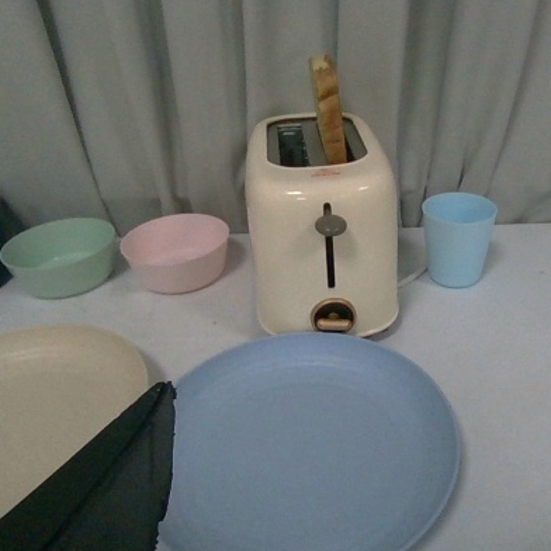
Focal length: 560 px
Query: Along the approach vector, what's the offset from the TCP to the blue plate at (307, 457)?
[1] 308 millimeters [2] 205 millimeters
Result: [2] 205 millimeters
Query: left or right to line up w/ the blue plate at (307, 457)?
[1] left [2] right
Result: [1] left
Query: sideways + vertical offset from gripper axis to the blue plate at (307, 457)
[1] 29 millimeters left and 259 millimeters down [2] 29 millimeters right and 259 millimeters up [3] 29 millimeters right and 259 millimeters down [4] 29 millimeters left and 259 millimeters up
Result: [1] 29 millimeters left and 259 millimeters down
